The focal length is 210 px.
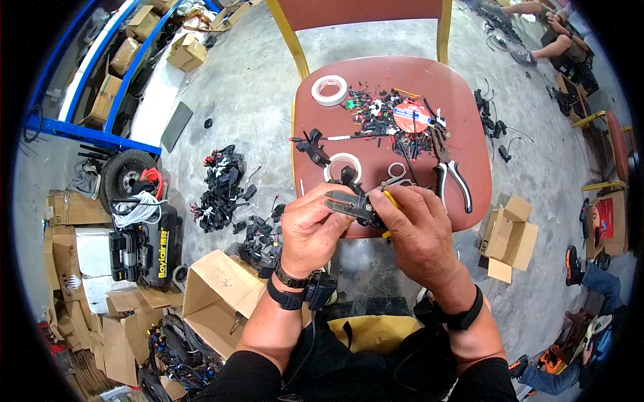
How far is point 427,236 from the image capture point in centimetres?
20.4

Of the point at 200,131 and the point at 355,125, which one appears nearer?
the point at 355,125

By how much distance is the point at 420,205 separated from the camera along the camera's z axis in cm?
21.4

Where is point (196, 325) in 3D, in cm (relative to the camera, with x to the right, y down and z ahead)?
(-57.0, 53.1, 64.7)

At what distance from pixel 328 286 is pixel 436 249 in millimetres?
167

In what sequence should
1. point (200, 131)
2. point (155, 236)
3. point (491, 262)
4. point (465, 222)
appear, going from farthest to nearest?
point (200, 131)
point (155, 236)
point (491, 262)
point (465, 222)

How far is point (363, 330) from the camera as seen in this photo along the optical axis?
19.59 inches

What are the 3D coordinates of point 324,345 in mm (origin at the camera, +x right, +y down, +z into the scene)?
(-7, 320, 390)

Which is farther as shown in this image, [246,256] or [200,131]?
[200,131]

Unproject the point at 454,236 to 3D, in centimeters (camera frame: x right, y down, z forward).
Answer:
(51.0, 12.8, 70.8)

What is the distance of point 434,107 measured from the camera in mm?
322

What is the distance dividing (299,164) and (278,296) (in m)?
0.23

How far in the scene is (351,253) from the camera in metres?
0.80

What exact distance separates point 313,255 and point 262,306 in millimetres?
143

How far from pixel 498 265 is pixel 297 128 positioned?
0.84 metres

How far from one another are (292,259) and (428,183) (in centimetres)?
24.8

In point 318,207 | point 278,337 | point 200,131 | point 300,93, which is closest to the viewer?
point 318,207

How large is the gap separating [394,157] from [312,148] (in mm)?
141

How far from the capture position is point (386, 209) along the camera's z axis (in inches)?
8.50

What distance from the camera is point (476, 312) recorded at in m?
0.20

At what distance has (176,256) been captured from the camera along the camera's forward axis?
1.01 m

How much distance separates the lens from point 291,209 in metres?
0.24
